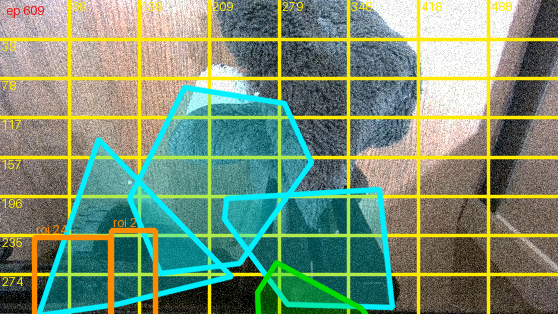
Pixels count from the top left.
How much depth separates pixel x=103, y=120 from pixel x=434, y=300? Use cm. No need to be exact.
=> The gap is 15cm.
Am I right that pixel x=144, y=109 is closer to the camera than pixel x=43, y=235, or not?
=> yes
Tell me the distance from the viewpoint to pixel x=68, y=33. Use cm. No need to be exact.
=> Roughly 41cm.
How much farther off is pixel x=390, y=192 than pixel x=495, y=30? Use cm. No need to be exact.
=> Around 11cm, I think.
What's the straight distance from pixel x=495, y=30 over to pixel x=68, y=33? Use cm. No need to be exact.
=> About 62cm.
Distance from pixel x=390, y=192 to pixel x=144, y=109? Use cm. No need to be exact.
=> I get 44cm.
